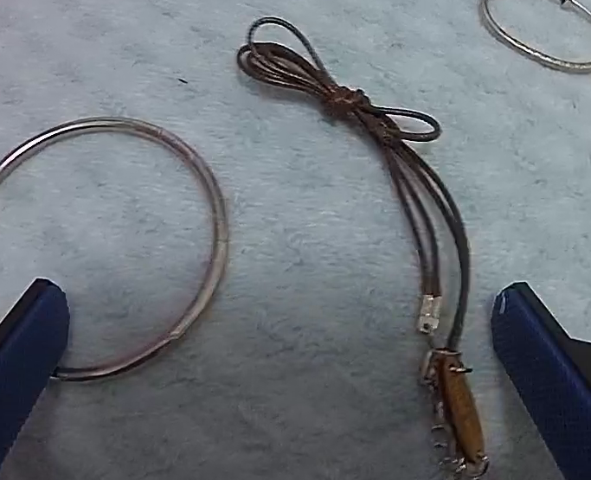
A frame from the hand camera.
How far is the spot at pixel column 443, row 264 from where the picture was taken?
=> 12.4 centimeters.
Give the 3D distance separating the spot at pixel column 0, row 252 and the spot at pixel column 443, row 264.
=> 11.0 centimeters.
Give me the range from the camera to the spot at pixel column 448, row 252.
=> 12.5 centimeters.
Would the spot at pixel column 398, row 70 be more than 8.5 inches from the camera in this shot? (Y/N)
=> N.
